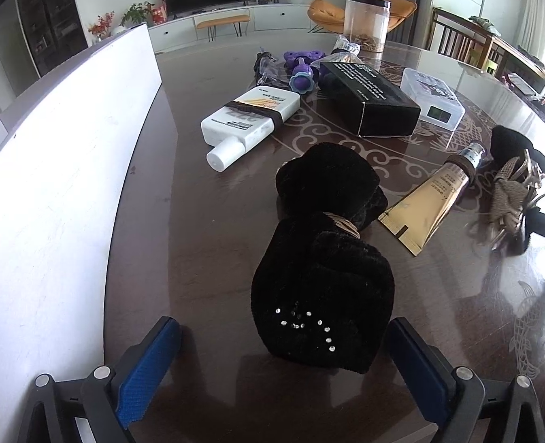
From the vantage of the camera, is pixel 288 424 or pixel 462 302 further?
pixel 462 302

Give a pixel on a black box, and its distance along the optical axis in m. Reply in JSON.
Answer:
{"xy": [368, 98], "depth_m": 0.165}

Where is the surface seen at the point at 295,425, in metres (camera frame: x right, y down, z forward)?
(0.009, 0.088, 0.081)

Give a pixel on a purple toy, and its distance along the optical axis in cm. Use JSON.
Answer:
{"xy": [303, 69], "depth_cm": 23.2}

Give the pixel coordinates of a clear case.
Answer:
[433, 98]

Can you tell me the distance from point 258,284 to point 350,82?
18.5cm

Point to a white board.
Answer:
(44,195)

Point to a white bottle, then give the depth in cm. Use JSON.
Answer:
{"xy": [247, 122], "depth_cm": 17.6}

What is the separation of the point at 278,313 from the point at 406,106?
0.18 m

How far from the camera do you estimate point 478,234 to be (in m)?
0.13

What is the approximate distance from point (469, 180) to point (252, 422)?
0.673 feet

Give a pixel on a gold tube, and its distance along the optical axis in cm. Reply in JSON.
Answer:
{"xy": [429, 199], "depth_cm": 13.7}

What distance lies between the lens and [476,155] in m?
0.15

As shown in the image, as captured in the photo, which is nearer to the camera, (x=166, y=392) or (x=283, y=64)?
(x=166, y=392)

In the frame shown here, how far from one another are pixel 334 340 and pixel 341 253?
1.24 inches

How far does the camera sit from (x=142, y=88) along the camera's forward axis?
219 millimetres

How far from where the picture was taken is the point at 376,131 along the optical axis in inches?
7.17

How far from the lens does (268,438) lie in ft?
0.26

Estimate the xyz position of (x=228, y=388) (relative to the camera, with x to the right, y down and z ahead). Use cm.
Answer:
(-2.1, 7.4, 9.3)

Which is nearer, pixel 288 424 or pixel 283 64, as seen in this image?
pixel 288 424

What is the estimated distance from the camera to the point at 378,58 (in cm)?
34.1

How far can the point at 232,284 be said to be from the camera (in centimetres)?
12.2

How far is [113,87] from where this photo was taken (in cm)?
15.2
